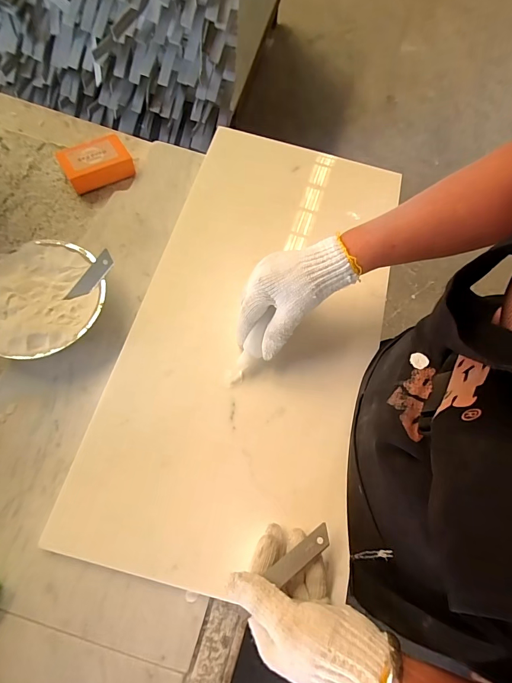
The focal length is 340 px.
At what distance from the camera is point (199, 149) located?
1488 millimetres

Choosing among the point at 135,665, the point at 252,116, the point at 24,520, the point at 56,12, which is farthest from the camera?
the point at 252,116

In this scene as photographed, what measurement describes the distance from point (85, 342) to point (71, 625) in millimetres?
282

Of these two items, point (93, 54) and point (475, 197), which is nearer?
point (475, 197)

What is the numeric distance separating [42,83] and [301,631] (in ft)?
6.067

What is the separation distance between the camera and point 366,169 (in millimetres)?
545

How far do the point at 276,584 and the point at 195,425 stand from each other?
169mm

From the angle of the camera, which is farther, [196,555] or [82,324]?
[82,324]

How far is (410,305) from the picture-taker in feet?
4.738

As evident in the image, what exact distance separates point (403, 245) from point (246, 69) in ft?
5.044

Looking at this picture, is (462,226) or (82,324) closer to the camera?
(462,226)

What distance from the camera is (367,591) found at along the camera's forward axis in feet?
1.018

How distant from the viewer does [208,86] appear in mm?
1275

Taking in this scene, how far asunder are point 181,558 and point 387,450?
22.9 centimetres

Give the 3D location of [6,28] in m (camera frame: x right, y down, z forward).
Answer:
(-0.916, -1.146, 1.261)

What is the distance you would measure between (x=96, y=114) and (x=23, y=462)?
5.006 ft

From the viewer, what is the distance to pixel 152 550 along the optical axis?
34.2 cm

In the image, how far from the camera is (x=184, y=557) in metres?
0.342

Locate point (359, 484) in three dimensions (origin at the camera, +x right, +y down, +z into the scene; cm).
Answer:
(9.9, 13.6, 32.8)

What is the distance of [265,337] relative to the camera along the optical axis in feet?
1.260

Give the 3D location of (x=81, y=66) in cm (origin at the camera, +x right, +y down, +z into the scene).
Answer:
(-65.5, -103.1, 129.1)

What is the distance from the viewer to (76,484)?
0.358m

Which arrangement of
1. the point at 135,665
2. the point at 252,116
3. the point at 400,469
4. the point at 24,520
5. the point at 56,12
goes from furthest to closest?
the point at 252,116 > the point at 56,12 > the point at 24,520 > the point at 135,665 > the point at 400,469
